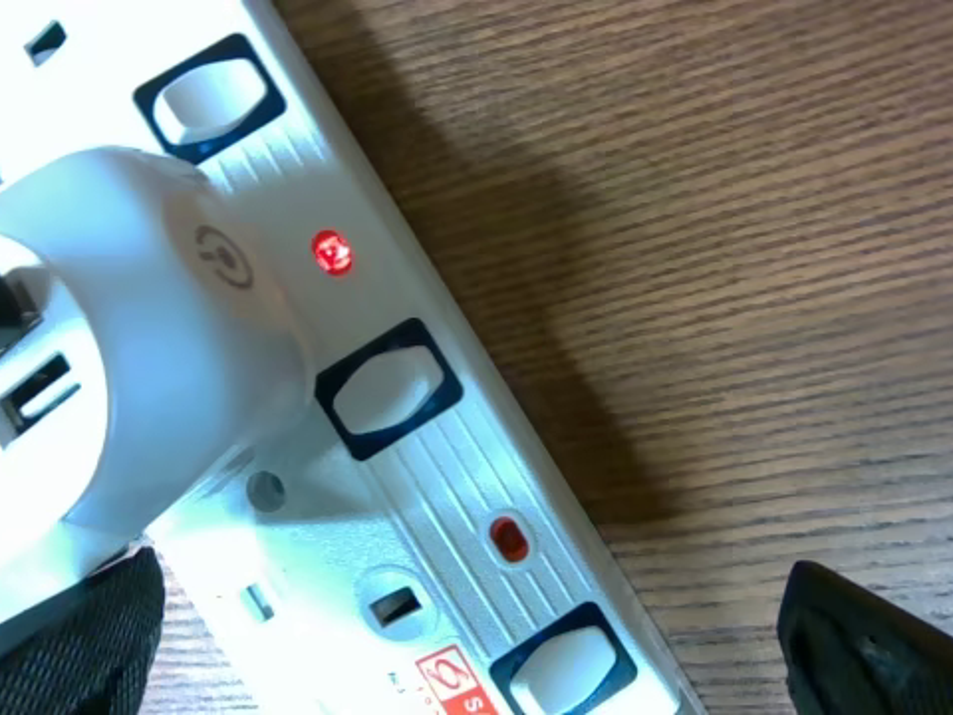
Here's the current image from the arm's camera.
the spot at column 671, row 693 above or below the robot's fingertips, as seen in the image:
Below
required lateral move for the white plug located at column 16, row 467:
Left
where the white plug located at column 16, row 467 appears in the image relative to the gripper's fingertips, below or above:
Above
